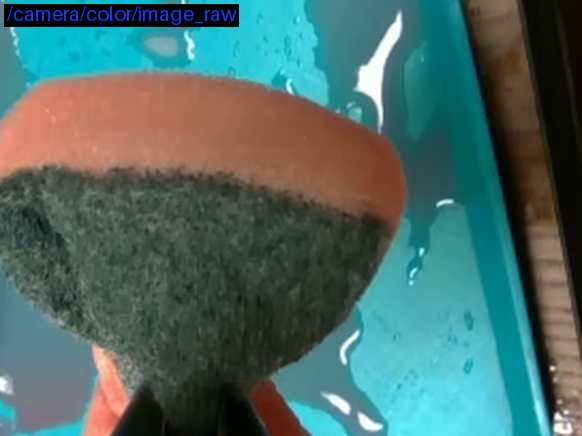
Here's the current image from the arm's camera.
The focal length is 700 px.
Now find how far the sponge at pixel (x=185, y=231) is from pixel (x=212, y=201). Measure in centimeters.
approx. 0.5 centimeters

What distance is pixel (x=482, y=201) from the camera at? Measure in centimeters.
approx. 24.4 centimeters

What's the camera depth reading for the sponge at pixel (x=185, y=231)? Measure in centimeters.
approx. 8.3 centimeters

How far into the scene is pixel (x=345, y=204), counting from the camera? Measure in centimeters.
approx. 8.8 centimeters

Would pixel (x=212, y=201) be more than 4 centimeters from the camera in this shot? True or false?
true

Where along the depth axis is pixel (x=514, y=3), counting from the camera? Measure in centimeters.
approx. 22.3 centimeters

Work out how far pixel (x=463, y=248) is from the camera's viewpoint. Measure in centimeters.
approx. 25.4 centimeters

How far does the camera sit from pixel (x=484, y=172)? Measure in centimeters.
approx. 23.5 centimeters

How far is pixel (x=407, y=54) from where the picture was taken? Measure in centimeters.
approx. 23.6 centimeters

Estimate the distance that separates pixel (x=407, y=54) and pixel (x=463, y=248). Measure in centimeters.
approx. 7.1 centimeters

